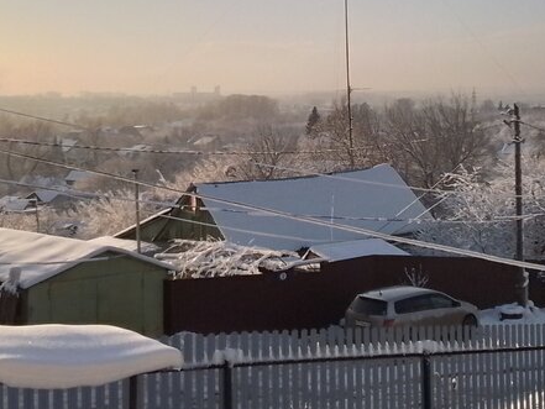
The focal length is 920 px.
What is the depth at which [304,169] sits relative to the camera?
52411 mm

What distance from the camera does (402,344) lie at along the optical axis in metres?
8.51

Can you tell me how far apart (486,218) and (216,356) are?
2302 centimetres

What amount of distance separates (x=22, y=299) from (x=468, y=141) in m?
38.7

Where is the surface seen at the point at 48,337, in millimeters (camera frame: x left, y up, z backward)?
(1127, -673, -4665)

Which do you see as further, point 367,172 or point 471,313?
point 367,172

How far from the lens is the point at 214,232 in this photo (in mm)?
27112

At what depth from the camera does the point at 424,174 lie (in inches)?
1917

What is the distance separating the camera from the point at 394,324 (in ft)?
55.7

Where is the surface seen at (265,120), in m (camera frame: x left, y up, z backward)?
(0.55, 6.25, -68.54)

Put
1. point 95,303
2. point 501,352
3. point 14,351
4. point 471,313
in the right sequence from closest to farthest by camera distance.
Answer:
point 14,351 → point 501,352 → point 95,303 → point 471,313

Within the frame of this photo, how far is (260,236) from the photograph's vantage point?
84.6ft

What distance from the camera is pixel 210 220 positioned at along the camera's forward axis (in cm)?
2709

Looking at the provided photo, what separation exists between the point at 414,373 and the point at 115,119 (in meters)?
44.3

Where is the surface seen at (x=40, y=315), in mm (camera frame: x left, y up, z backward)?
(3771, -1805, -15019)

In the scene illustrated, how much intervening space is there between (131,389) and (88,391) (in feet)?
4.65

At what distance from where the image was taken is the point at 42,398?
6.11 m

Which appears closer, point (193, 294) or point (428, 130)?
point (193, 294)

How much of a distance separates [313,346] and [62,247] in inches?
382

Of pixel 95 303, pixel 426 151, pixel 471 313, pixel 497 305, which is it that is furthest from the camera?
pixel 426 151

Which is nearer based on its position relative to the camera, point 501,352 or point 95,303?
point 501,352

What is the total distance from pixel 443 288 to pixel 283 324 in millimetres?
5540

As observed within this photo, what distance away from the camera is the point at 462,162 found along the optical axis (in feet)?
154
